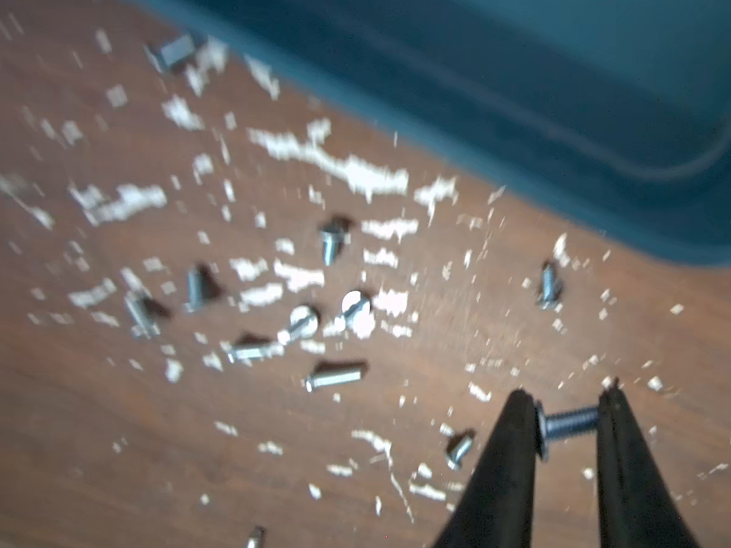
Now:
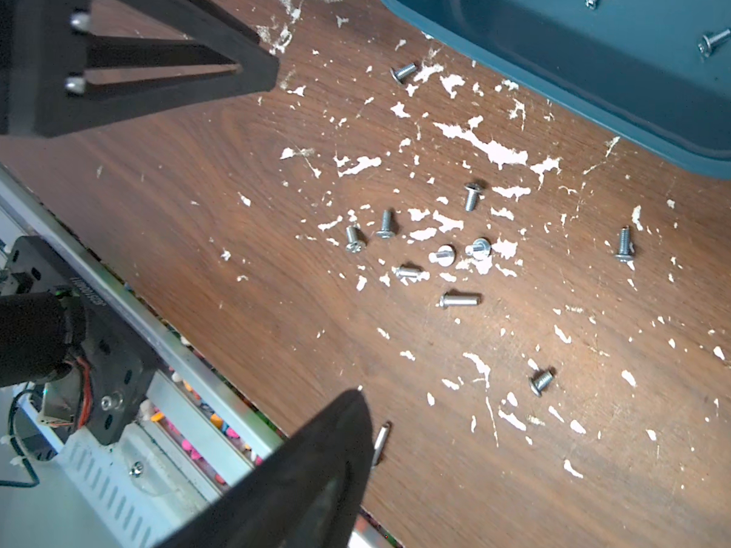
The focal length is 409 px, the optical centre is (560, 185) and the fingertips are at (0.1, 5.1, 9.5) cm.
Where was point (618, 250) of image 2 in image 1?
[540, 294]
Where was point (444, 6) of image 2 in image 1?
out of view
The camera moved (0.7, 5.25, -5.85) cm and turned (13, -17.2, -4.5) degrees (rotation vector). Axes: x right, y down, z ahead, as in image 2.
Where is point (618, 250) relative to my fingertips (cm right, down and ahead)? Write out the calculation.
In image 1: (540, 294)
Lens distortion: small
Corrected for the turn = (540, 294) rotated by (-13, 17.2, 4.5) degrees = (656, 410)
Disparity in y = 410 - 250 = 160 px
Pixels from centre = 410 - 185 = 225 px
Depth = (focal length × move down - pixels from centre × move ahead) / disparity = (409 × 5.25 - 225 × (-5.85)) / 160 = (2147.25 - (-1316.25)) / 160 = 3463.5 / 160 = 21.6 cm
Right of the camera ≈ 3.1 cm
Down from the camera ≈ 3.2 cm
From the fingertips = (right, down, depth) - fingertips = (3.1, 3.2, 21.6) - (0.1, 5.1, 9.5) = (3.0, -1.9, 12.1) cm
Between the fingers? no
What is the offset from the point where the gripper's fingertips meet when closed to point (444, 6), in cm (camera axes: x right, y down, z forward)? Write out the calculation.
In image 1: out of view, so can't triangulate
Estimated depth ≈ 25.4 cm
Right of the camera ≈ -7.2 cm
Down from the camera ≈ -10.4 cm
From the fingertips = (right, down, depth) - fingertips = (-7.2, -10.4, 25.4) - (0.1, 5.1, 9.5) = (-7.3, -15.5, 15.9) cm
Between the fingers? no
